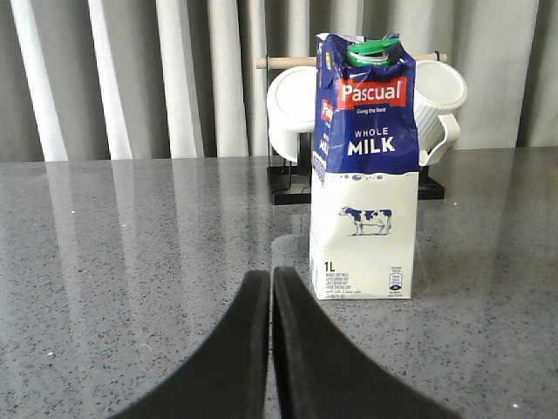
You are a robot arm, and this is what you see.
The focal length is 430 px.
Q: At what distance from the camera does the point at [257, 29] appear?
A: Approximately 68.6 centimeters.
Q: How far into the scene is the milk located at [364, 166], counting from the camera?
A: 30.3 centimeters or so.
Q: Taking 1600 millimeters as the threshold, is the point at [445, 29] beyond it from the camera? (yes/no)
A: no
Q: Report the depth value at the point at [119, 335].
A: Its depth is about 31.4 centimeters.
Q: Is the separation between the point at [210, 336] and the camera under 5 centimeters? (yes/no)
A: no
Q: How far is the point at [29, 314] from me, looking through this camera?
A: Somewhere near 34.2 centimeters.
